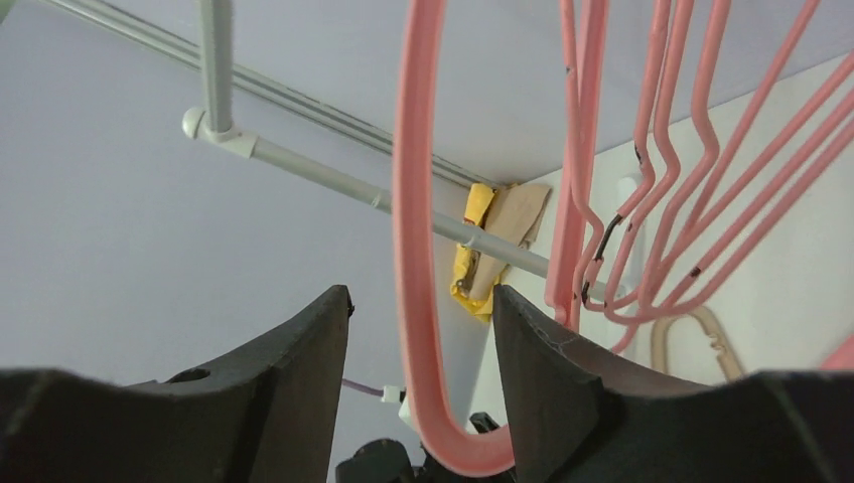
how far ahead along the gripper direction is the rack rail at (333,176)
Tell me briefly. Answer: 24.6 centimetres or so.
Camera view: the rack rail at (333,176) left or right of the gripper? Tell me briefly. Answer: Left.
